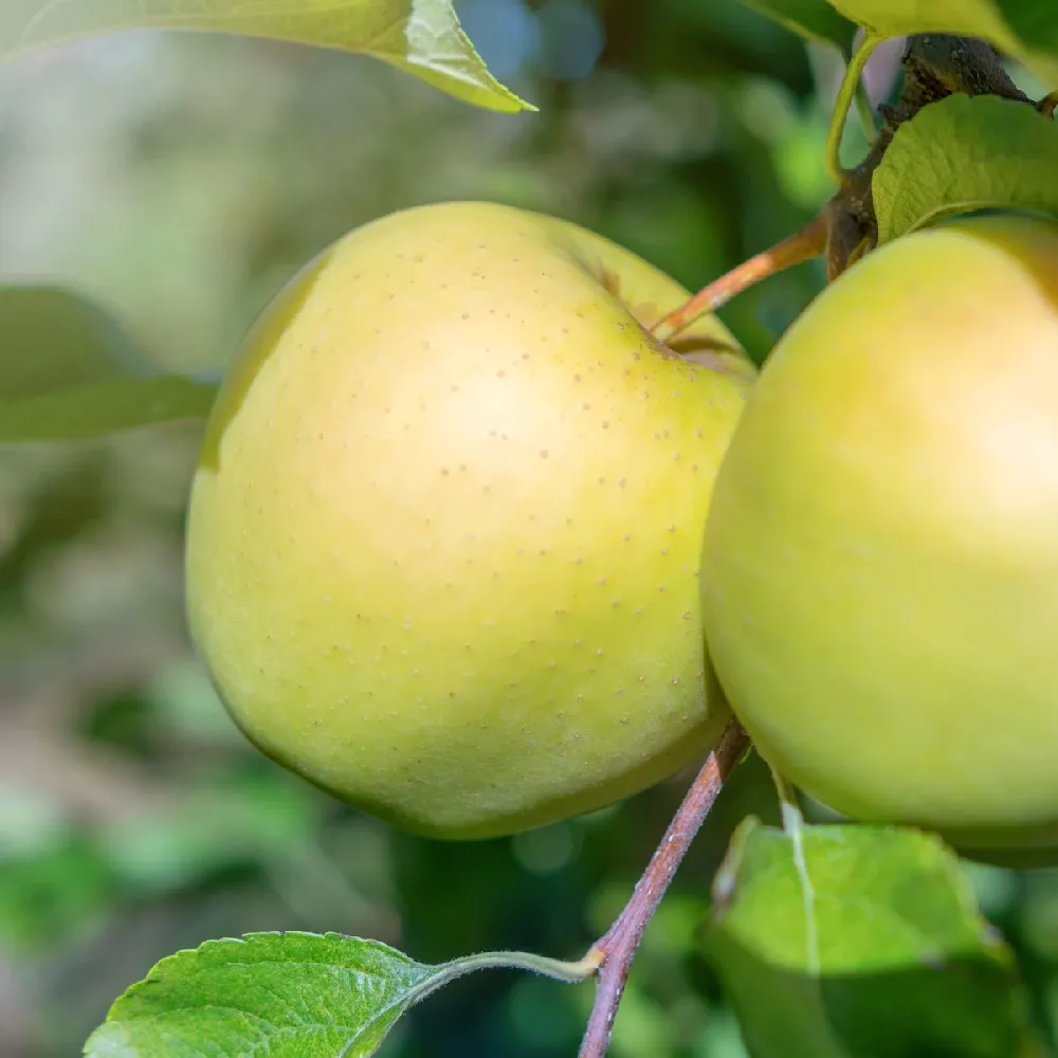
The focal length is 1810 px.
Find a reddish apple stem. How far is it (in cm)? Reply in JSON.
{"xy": [747, 275], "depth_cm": 21.3}
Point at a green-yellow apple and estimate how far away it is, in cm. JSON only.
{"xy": [467, 521], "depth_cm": 19.1}
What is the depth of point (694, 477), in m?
0.195
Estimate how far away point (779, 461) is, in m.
0.174
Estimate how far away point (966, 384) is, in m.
0.162
